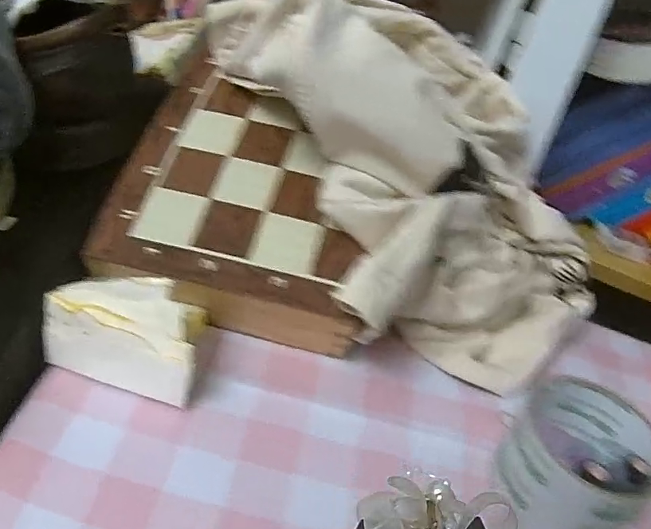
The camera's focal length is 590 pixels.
Prompt: Looking at this photo, what's the depth of the spot at (159, 143)?
Response: The camera is 33.0cm from the spot at (159, 143).

Prompt: i need the depth for the spot at (535, 150)
Response: 38.8cm from the camera.

Prompt: Can you tell how far the spot at (283, 217) is from the camera?
Response: 31.3cm or so.

Prompt: what's the gap in depth from the spot at (59, 385) to the spot at (109, 186)
Response: Roughly 6.6cm farther from the camera.

Prompt: Roughly how far is the spot at (535, 150) from the spot at (109, 186) in the actual scene?
Response: I get 27.4cm.

